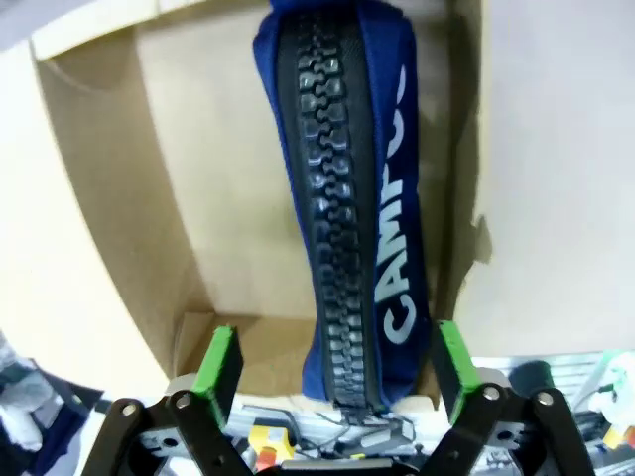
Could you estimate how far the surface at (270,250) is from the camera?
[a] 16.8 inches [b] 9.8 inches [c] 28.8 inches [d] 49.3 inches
[b]
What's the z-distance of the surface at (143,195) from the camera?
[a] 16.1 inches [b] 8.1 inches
[b]
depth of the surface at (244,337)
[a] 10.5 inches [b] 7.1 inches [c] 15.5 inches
[a]
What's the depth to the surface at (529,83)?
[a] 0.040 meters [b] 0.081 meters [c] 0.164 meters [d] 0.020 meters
[c]
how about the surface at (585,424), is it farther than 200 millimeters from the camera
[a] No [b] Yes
[b]
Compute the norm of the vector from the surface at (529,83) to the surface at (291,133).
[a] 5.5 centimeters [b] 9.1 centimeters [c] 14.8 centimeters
[c]
